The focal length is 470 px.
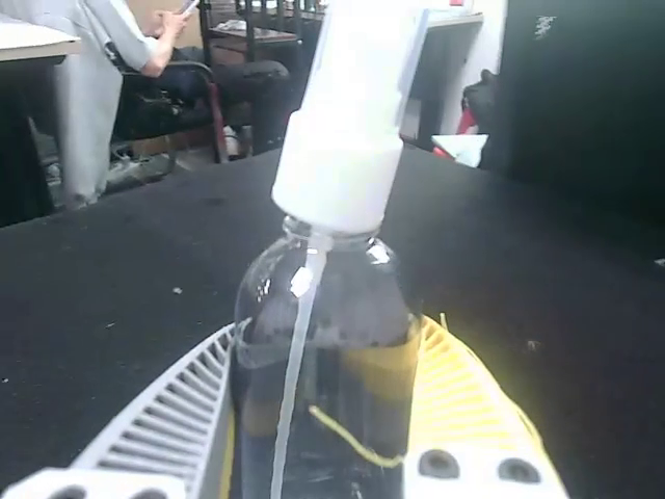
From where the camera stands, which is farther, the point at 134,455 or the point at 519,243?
the point at 519,243

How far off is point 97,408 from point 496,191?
0.38 metres

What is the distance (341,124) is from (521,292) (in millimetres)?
263

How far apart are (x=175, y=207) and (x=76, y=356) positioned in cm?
20.3

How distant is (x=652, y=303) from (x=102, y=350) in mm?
332

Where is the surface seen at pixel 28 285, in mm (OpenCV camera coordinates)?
(-217, 26, 339)

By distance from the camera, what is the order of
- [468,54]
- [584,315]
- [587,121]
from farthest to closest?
[468,54] > [587,121] > [584,315]

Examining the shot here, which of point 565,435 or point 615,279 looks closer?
point 565,435

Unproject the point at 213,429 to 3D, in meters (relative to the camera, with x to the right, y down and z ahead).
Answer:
(-0.022, 0.035, 0.090)

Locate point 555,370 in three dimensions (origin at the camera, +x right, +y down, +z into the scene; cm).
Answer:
(11.6, 6.3, 24.4)

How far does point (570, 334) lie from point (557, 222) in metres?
0.15

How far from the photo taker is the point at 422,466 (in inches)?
3.01

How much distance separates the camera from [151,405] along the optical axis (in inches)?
3.59

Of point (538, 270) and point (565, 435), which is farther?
point (538, 270)

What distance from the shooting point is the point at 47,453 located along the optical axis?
0.21 m

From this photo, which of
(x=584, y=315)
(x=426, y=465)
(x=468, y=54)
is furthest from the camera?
(x=468, y=54)

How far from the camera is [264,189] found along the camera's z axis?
474mm

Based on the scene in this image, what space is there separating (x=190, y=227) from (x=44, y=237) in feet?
0.41

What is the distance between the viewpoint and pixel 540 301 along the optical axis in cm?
29.6

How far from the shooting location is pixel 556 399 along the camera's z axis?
22.8 centimetres

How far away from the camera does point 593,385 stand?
23.5cm

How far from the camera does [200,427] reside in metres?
0.09

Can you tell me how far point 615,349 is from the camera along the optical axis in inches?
10.06
